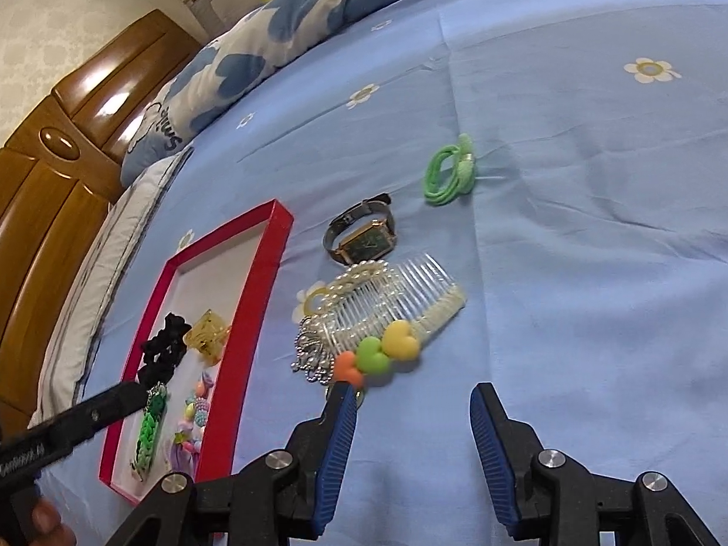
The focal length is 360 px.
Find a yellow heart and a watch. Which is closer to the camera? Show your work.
Yellow heart: pixel (398, 341), depth ≈ 17.7 cm
Watch: pixel (375, 238), depth ≈ 23.6 cm
Compare the depths: 17.7 < 23.6
Closer to the camera: yellow heart
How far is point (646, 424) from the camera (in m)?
0.116
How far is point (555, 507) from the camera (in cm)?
6.2
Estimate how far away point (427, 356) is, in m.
0.184
